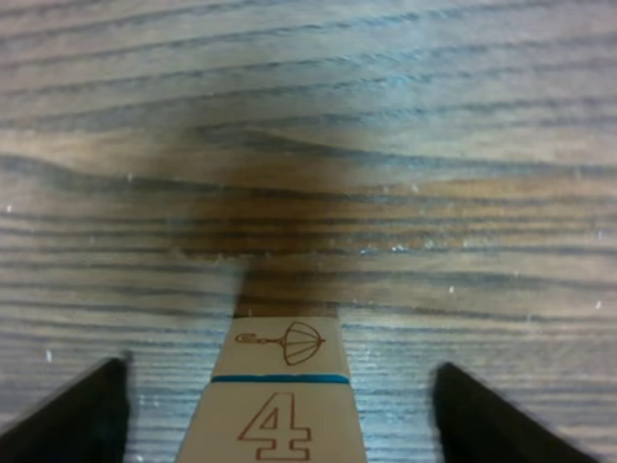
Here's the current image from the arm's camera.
> Report the depth value at pixel column 471, row 255. In centimetres, please.
11.4 cm
> Report the depth value at pixel column 593, row 263. In centimetres, please.
11.5 cm
> Report the depth value at pixel column 419, row 176. In centimetres, please.
11.0 cm
> Report the depth value at pixel column 472, row 425. In centimetres, please.
7.8 cm
> Report the depth value at pixel column 34, row 340. In centimetres, please.
11.6 cm
> Report the depth value at pixel column 5, row 183. In centimetres, please.
10.7 cm
